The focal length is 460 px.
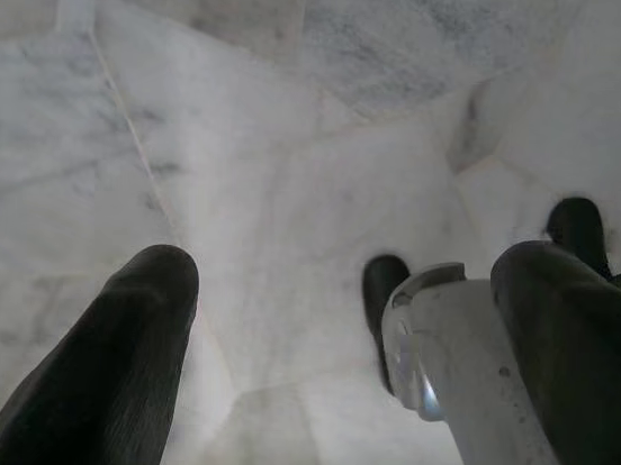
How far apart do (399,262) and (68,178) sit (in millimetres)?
460

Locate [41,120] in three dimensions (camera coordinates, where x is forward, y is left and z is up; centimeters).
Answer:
(60.4, 35.5, 14.7)

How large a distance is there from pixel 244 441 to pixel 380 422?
0.638 ft

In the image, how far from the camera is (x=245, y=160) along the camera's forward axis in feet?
1.99

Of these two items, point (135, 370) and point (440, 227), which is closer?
point (135, 370)

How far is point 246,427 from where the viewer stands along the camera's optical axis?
63.6 cm

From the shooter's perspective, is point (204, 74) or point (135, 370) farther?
point (204, 74)

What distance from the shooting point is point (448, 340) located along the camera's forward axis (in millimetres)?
208

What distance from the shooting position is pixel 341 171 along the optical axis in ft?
1.98

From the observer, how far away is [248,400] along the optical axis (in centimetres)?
63.2

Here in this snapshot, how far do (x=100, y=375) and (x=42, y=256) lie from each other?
26.12 inches

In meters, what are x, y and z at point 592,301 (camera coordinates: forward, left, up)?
(0.073, -0.046, -0.011)

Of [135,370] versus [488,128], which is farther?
[488,128]

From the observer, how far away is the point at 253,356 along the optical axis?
0.63m

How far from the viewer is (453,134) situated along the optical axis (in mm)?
594

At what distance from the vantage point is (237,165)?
607mm

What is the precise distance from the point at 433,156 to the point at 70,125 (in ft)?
1.57

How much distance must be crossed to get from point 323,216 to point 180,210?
0.631ft

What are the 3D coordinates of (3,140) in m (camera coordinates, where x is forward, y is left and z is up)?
(0.610, 0.409, 0.122)

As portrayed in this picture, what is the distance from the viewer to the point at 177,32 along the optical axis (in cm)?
58.4

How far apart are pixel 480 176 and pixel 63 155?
1.823 ft
